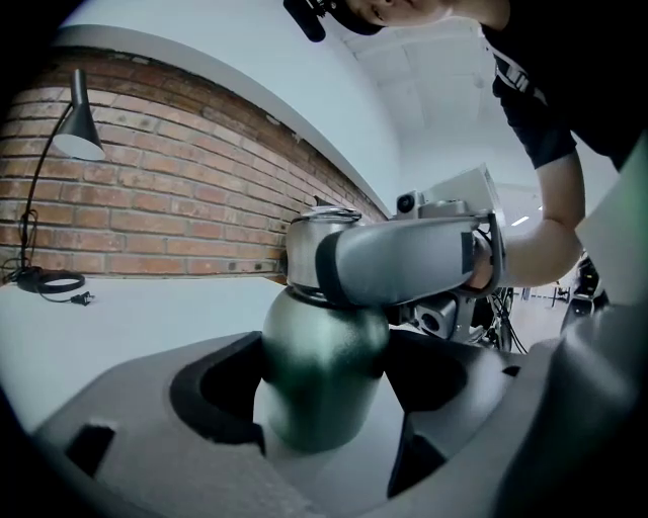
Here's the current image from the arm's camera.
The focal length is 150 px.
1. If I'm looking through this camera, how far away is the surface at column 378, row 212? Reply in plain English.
It's roughly 67.7 in from the lens.
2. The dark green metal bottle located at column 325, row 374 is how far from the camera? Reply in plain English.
I'd say 2.8 in.
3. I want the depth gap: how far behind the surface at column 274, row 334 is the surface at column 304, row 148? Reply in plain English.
Approximately 24.7 in.
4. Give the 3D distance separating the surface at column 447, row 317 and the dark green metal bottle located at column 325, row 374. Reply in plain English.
I get 3.7 in.
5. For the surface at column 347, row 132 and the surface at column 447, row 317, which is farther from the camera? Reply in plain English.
The surface at column 347, row 132 lies farther out.
